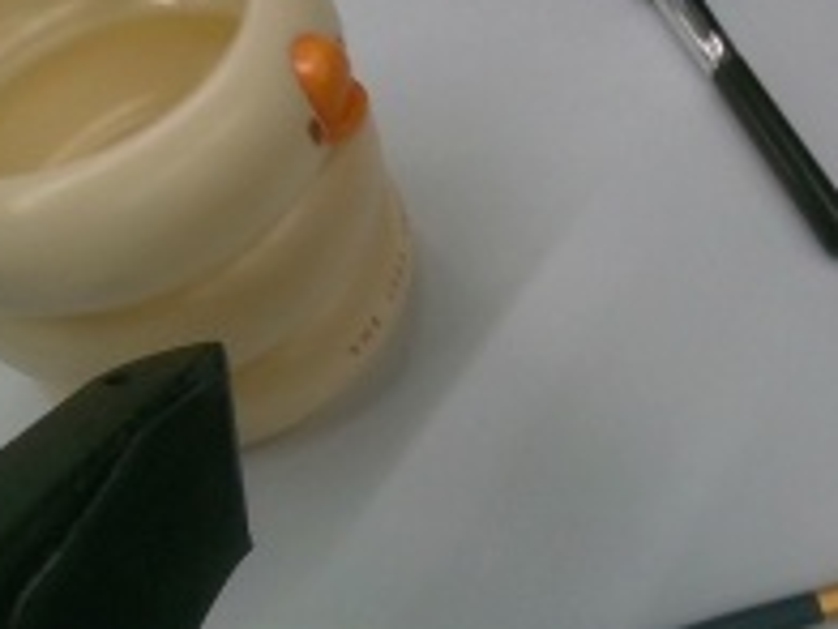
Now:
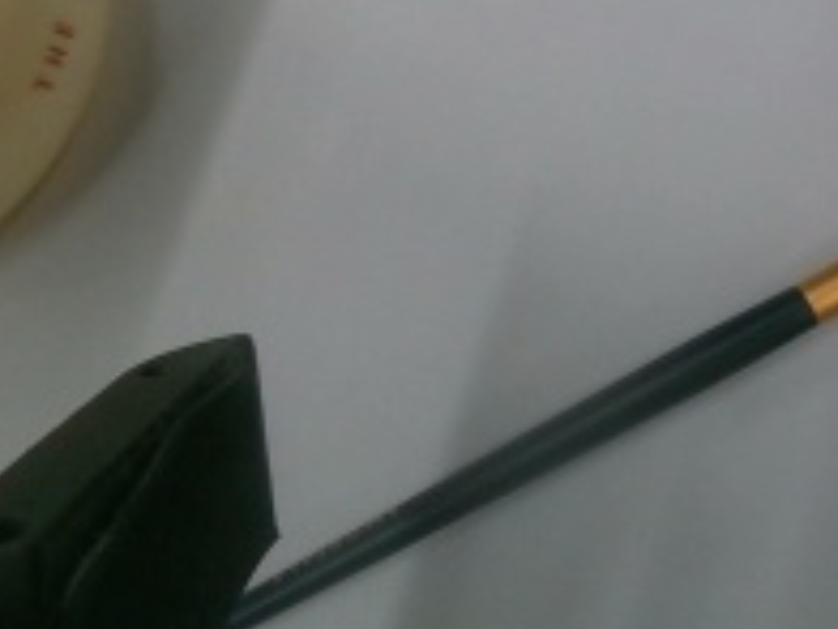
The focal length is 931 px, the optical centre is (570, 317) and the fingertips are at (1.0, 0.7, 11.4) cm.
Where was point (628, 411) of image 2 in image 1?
out of view
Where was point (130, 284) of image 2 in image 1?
[358, 486]
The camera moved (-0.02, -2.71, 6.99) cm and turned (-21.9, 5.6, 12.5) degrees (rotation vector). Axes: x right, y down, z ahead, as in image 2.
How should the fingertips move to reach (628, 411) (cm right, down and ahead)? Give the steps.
In image 1: out of view, so can't triangulate
Estimated depth ≈ 14.8 cm
Right of the camera = (x - centre x) · depth / focal length = (628 - 570) · 14.8 / 931 = 0.9 cm
Down from the camera = (y - centre y) · depth / focal length = (411 - 317) · 14.8 / 931 = 1.5 cm
Offset = (right, down, depth) - fingertips = (0.9, 1.5, 14.8) - (1.0, 0.7, 11.4) = (-0.1, 0.8, 3.4) cm
Between the fingers? no
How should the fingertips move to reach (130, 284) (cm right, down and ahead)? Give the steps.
In image 1: (358, 486)
Lens distortion: small
With the camera's turn undone = (358, 486) rotated by (21.9, -5.6, -12.5) degrees = (264, 182)
Parallax in x = 264 - 130 = 134 px
Pixels from centre = 264 - 570 = -306 px
Depth = (focal length · move right - pixels from centre · move ahead) / parallax = (931 · (-0.02) - (-306) · 6.99) / 134 = (-18.62 - (-2138.94)) / 134 = 2120.32 / 134 = 15.8 cm
Right of the camera = (x - centre x) · depth / focal length = (130 - 570) · 15.8 / 931 = -7.5 cm
Down from the camera = (y - centre y) · depth / focal length = (284 - 317) · 15.8 / 931 = -0.6 cm
Offset = (right, down, depth) - fingertips = (-7.5, -0.6, 15.8) - (1.0, 0.7, 11.4) = (-8.5, -1.3, 4.4) cm
Between the fingers? no
